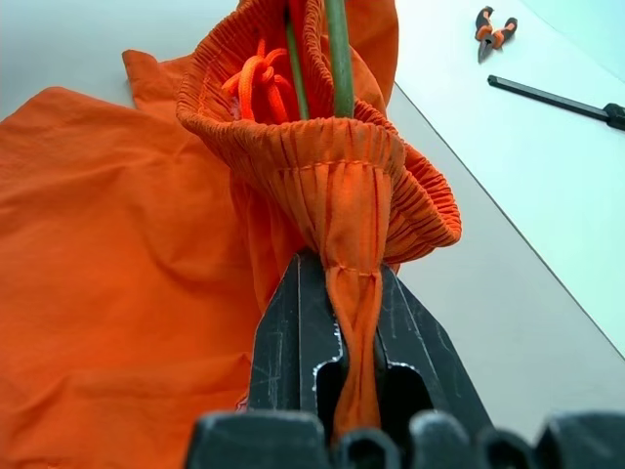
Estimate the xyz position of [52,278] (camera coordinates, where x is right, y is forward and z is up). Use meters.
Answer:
(-0.141, 0.209, -0.025)

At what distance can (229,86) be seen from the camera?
0.132 meters

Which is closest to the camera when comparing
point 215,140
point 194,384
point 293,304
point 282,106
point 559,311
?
point 293,304

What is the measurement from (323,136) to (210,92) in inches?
2.93

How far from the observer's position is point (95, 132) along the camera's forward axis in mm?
276

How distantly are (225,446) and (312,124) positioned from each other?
5.3 centimetres

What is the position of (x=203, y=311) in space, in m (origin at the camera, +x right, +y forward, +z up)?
(-0.058, 0.212, -0.043)

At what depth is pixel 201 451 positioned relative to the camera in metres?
0.044

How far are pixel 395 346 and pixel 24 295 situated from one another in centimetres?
21.7

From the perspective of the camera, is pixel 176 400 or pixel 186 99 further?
pixel 176 400

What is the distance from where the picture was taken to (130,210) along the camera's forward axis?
0.241 meters

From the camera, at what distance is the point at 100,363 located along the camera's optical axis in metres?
0.185

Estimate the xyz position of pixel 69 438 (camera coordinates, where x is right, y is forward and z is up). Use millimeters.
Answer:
(-102, 162, -87)

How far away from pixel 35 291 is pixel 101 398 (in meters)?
0.075

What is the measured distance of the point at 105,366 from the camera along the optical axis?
18.4cm

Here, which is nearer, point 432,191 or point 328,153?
point 328,153

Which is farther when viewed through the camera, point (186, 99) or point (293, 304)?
point (186, 99)

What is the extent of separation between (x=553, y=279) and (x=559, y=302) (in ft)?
0.068

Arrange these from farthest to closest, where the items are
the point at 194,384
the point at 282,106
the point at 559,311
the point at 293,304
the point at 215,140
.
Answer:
the point at 559,311, the point at 194,384, the point at 282,106, the point at 215,140, the point at 293,304

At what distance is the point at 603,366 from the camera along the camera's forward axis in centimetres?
26.1

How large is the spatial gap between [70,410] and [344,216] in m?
0.169

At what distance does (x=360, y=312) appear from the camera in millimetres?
66

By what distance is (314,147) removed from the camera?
7.3cm
